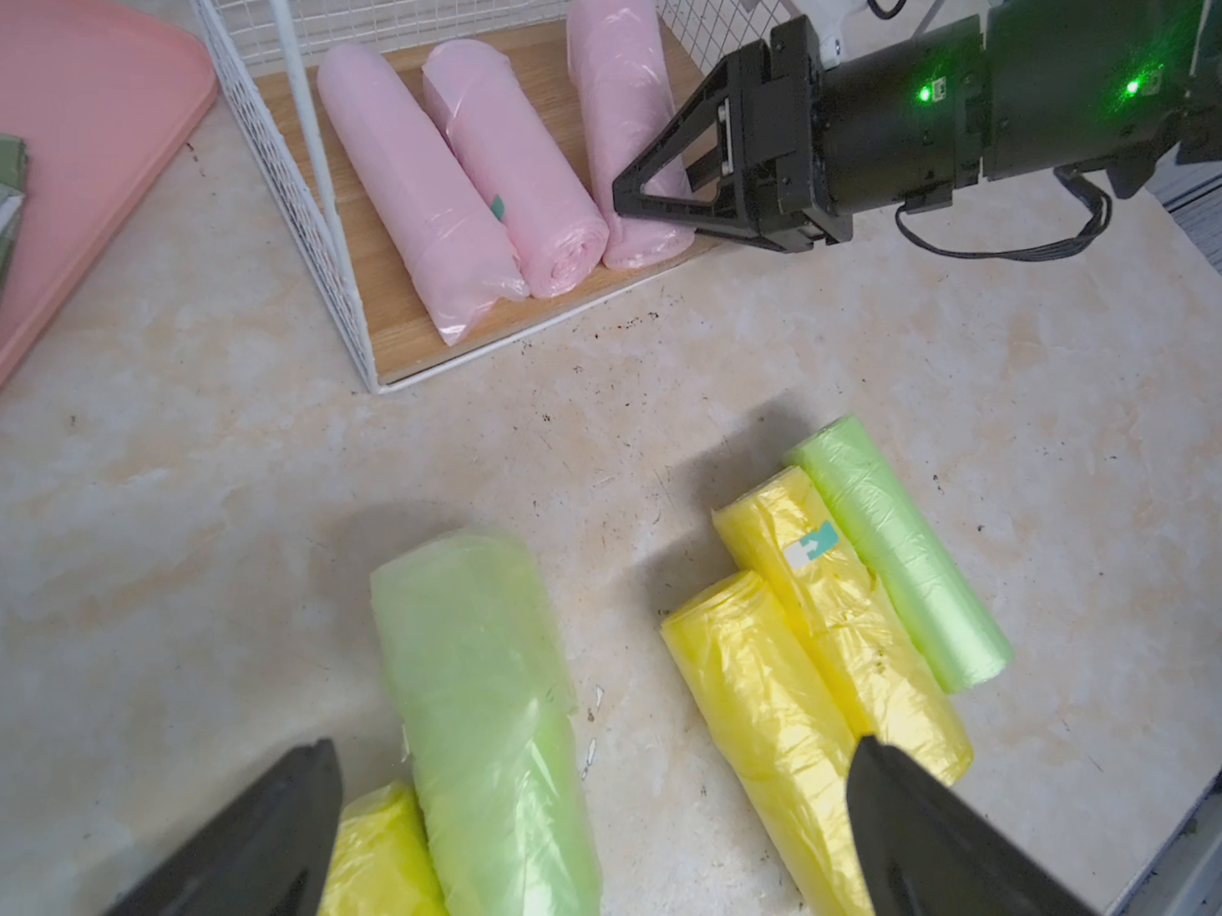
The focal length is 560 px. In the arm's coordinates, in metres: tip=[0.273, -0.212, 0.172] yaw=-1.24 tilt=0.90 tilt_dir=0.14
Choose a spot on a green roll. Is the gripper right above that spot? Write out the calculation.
Green roll: pixel (486, 695)
Where the gripper would land: (504, 731)
Offset right in the picture: about -0.007 m
Offset up in the picture: about 0.011 m
Picture right, in the arm's axes = (cos(yaw), sin(yaw)) = (cos(-1.24), sin(-1.24)) = (0.325, -0.946)
Picture up, in the arm's axes = (-sin(yaw), cos(yaw)) = (0.946, 0.325)
Move = offset right * picture right + offset up * picture up = -0.007 * (0.325, -0.946) + 0.011 * (0.946, 0.325) = (0.008, 0.010) m
Goal = tip + move = (0.273, -0.212) + (0.008, 0.010) = (0.281, -0.202) m
Length of the move = sqrt(0.008^2 + 0.010^2) = 0.013 m
Lined up (within 0.02 m)? 0.013 < 0.02, so yes
